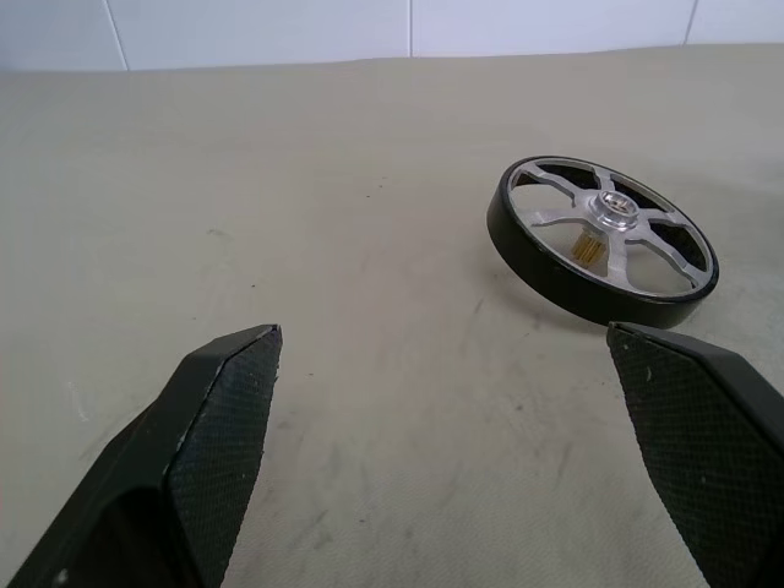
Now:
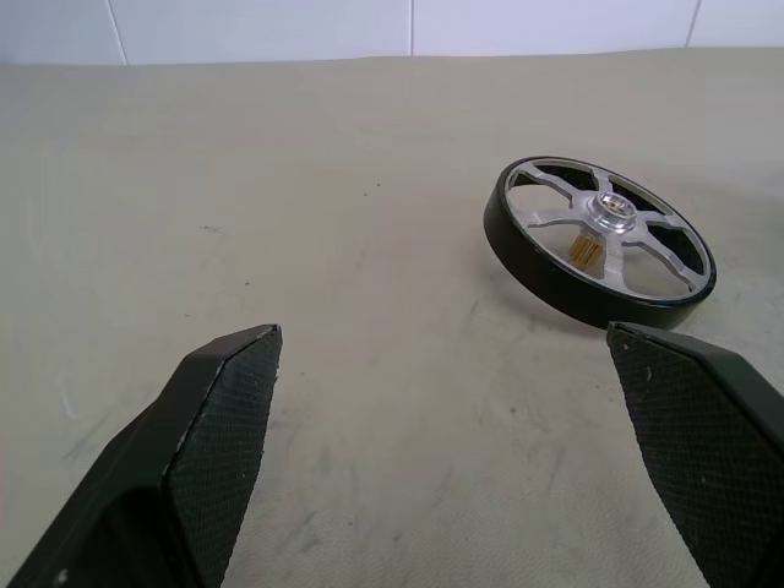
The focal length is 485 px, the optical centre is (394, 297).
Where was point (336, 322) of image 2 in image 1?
[342, 323]
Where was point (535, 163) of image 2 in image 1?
[537, 163]
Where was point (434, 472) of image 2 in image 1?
[443, 469]
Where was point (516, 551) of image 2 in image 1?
[526, 546]
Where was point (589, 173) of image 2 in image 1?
[591, 172]
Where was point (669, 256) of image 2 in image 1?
[671, 253]
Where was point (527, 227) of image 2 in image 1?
[530, 226]
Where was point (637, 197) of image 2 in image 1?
[639, 195]
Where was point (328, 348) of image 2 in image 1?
[336, 349]
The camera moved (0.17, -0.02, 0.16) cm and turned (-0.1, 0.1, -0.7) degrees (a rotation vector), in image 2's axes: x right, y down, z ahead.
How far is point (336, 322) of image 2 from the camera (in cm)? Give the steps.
Match in image 1: (342, 323)
Lens distortion: small
With the camera's turn undone = (342, 323) rotated by (0.1, -0.1, 0.7) degrees = (341, 322)
Shift in x = 341 - 336 = 5 px, too small to triangulate
Depth by eye ≈ 17.0 cm
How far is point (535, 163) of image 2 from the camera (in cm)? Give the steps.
Match in image 1: (537, 163)
Lens distortion: small
With the camera's turn undone = (537, 163) rotated by (0.1, -0.1, 0.7) degrees = (538, 164)
Shift in x = 538 - 535 = 3 px, too small to triangulate
Depth by eye ≈ 19.4 cm
